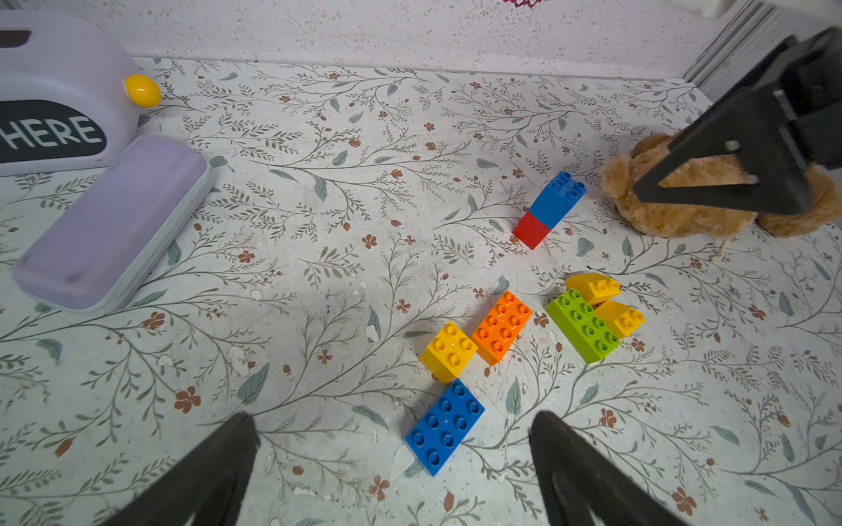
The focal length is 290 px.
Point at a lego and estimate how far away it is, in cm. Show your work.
Position in the image: (571, 313)
Edge pixels: (568, 338), (596, 315)
Apparent span = sqrt((596 - 568)^2 + (338 - 315)^2) = 36 px
True span ≈ 3.4 cm
Distance = focal length * true span / apparent span = 290 * 3.4 / 36 = 27.4 cm
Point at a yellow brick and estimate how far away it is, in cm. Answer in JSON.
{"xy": [624, 320], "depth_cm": 27.9}
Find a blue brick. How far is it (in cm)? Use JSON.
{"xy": [451, 417], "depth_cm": 23.2}
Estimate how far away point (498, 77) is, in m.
0.515
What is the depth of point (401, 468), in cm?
22.8
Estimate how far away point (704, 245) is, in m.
0.376
